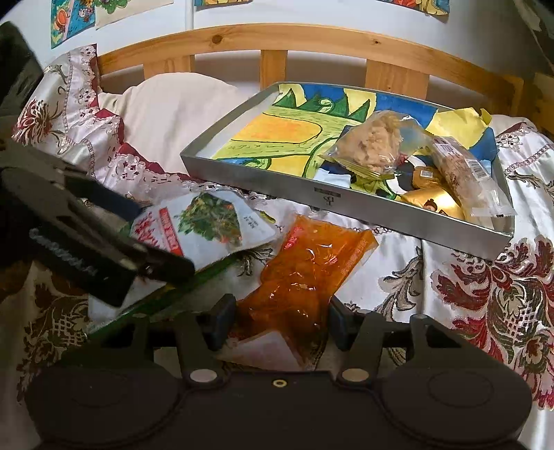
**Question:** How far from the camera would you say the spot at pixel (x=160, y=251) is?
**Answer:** It's 12.8 cm away.

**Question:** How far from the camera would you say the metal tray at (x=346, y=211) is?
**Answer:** It's 22.2 cm away.

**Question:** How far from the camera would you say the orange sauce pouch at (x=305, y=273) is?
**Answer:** It's 14.5 cm away.

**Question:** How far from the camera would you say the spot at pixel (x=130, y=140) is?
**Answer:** It's 33.4 cm away.

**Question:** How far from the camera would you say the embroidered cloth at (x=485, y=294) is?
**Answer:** It's 14.1 cm away.

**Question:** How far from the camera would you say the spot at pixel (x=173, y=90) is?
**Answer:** It's 37.8 cm away.

